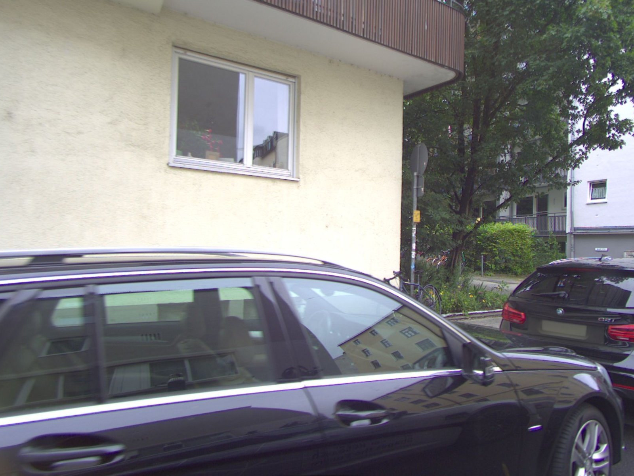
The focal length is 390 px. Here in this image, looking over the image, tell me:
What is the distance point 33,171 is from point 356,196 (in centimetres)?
435

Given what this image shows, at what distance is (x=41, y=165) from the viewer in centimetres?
438

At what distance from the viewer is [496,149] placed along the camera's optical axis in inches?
320

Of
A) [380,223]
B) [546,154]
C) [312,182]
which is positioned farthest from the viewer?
[546,154]

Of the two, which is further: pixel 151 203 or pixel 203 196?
pixel 203 196

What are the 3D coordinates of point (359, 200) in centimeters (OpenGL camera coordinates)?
(71, 60, -651)

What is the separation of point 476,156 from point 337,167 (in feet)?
12.1

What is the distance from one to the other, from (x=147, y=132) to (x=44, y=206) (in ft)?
4.59

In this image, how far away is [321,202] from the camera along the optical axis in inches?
243

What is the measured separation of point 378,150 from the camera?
6722mm

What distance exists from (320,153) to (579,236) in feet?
59.9

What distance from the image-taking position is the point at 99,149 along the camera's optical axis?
4.66 metres

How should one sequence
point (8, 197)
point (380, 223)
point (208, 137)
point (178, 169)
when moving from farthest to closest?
point (380, 223) > point (208, 137) > point (178, 169) > point (8, 197)

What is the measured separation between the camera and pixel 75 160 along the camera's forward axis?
4.53 meters

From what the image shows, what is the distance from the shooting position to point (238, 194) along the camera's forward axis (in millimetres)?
5531

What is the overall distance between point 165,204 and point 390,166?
3.78 metres

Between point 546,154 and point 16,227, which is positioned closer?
point 16,227

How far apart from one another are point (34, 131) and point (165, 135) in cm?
136

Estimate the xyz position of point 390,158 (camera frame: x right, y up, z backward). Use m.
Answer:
(1.29, 1.33, -6.83)

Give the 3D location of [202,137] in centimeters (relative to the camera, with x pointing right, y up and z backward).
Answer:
(-160, 135, -549)

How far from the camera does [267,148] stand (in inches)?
429

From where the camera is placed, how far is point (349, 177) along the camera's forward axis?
6428 mm

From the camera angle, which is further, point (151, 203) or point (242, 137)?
point (242, 137)
